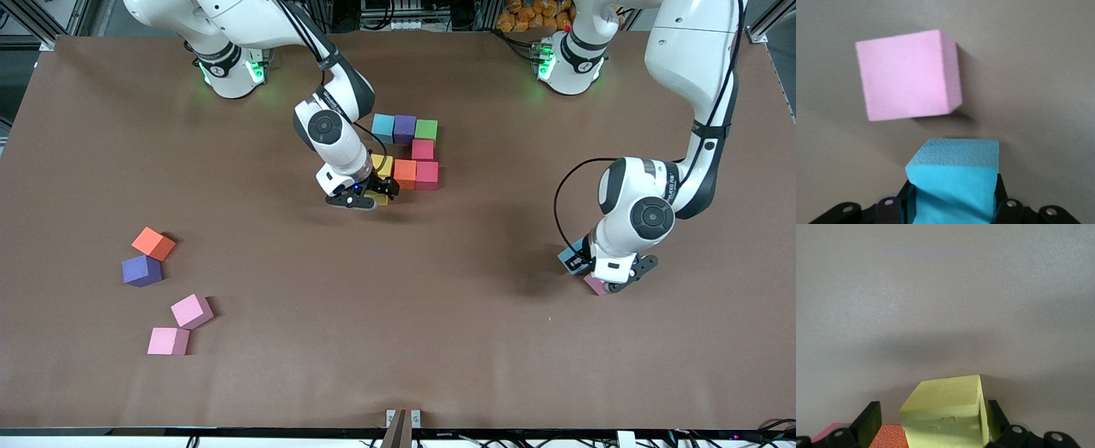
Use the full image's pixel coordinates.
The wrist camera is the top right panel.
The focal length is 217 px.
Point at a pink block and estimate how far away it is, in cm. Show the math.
Position in the image: (903, 76)
Edge pixels: (904, 34), (916, 117)
Size in the image = √((916 - 904)² + (117 - 34)²) = 84 px
Real size ≈ 6.0 cm
Distance from the camera = focal length × real size / size in the image = 217 × 6.0 / 84 = 15.5 cm
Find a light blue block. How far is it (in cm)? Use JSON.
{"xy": [954, 179], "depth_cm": 13.2}
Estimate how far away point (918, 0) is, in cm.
20.3
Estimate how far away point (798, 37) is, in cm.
22.3
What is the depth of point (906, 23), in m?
0.21
